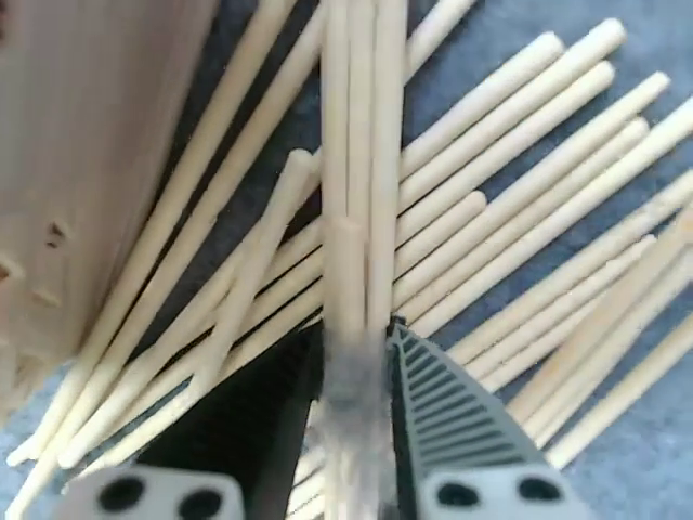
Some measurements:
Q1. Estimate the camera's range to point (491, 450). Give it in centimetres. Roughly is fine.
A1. Looks like 9 centimetres.

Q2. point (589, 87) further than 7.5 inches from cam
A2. No.

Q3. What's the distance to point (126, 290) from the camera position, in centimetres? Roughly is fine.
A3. Depth: 12 centimetres.

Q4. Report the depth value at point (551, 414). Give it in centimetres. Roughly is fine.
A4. 13 centimetres or so.

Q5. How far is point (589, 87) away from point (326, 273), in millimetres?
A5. Around 69 millimetres, point to point.

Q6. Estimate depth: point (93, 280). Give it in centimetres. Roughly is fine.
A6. It's 12 centimetres away.

